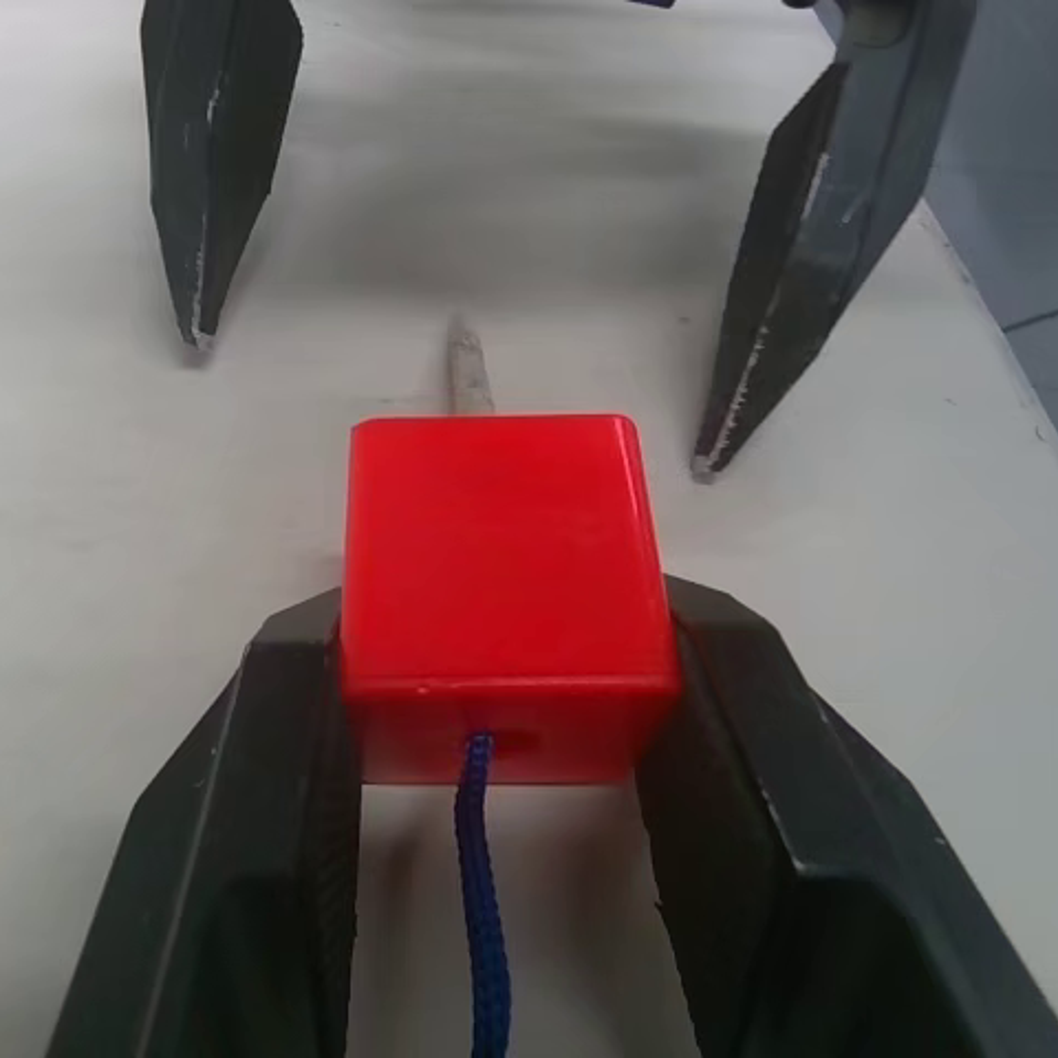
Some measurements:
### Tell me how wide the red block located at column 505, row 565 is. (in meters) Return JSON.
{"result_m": 0.029}

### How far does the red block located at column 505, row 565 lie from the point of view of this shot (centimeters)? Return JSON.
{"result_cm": 7.8}

